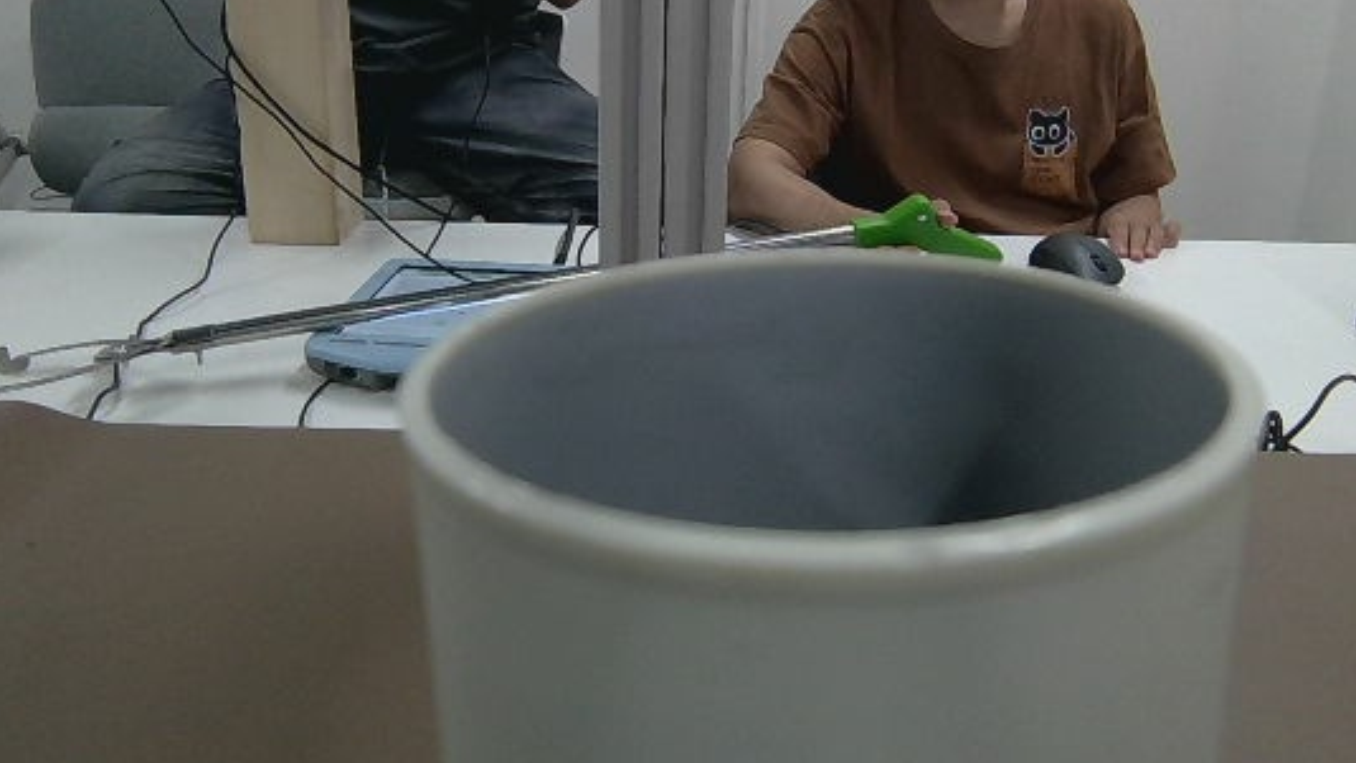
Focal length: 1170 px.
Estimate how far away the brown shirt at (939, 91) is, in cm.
154.2
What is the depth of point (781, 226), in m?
1.26
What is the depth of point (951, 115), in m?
1.45
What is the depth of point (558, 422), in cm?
14.0
